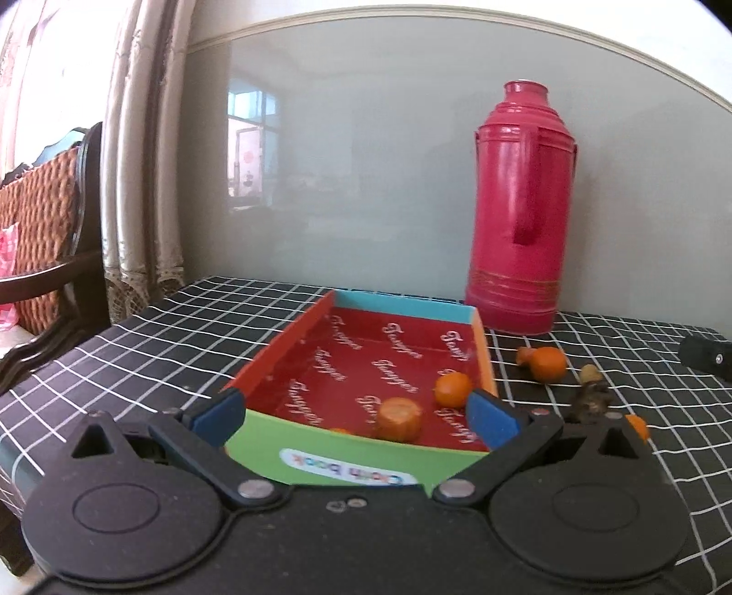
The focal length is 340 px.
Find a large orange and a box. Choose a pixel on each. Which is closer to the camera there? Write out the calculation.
Large orange: pixel (453, 387), depth ≈ 27.5 cm
Box: pixel (357, 350), depth ≈ 38.1 cm
Comparison: 27.5 < 38.1
Closer: large orange
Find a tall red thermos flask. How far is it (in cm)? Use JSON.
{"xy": [524, 145], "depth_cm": 33.3}
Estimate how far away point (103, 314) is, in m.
0.630
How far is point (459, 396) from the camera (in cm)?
27.2
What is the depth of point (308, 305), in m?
0.518
